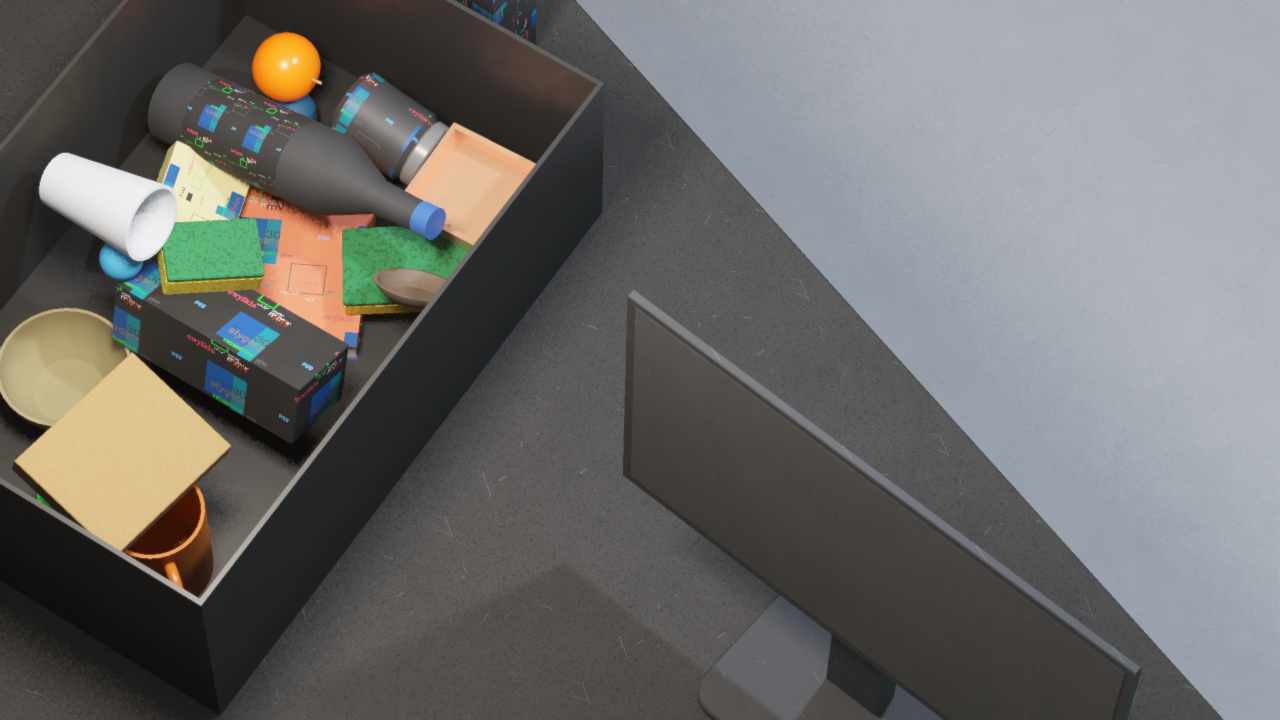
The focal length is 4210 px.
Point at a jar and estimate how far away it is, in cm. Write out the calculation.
Pixel: (388, 126)
Opposite edges: (344, 96), (428, 157)
Apparent size = √((428 - 344)² + (157 - 96)²) = 104 px
True size ≈ 9.4 cm
Depth = focal length × true size / apparent size = 4210 × 9.4 / 104 = 380.5 cm
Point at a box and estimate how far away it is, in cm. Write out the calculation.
Pixel: (234, 350)
Opposite edges: (125, 280), (335, 403)
Apparent size = √((335 - 125)² + (403 - 280)²) = 243 px
True size ≈ 21.3 cm
Depth = focal length × true size / apparent size = 4210 × 21.3 / 243 = 369.0 cm
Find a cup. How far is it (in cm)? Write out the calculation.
Pixel: (111, 204)
Opposite edges: (40, 185), (171, 229)
Apparent size = √((171 - 40)² + (229 - 185)²) = 138 px
True size ≈ 11.9 cm
Depth = focal length × true size / apparent size = 4210 × 11.9 / 138 = 363.0 cm
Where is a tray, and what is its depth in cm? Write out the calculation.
Pixel: (468, 182)
Opposite edges: (429, 156), (500, 208)
Apparent size = √((500 - 429)² + (208 - 156)²) = 88 px
True size ≈ 8.2 cm
Depth = focal length × true size / apparent size = 4210 × 8.2 / 88 = 392.3 cm
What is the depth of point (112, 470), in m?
3.56
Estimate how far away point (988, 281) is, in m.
4.87
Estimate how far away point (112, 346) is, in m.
3.75
